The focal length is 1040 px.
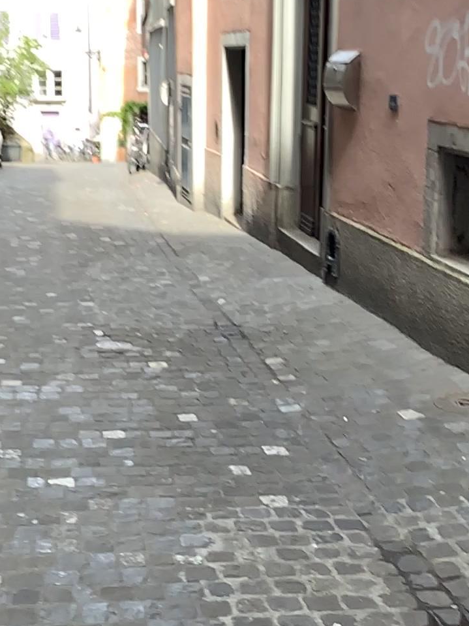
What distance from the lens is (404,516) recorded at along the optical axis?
3365mm

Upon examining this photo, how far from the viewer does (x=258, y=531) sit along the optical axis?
3250mm

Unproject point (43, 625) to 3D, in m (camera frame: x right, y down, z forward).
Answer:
(-0.49, 0.80, 2.63)

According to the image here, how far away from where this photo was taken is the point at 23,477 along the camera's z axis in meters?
3.56

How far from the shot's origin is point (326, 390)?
4568 millimetres

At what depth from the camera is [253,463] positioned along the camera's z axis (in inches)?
149

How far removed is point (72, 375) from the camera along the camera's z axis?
4.70m

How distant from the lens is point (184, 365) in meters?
4.90

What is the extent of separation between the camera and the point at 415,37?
5.08 meters

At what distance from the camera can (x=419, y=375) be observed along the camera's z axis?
15.5ft
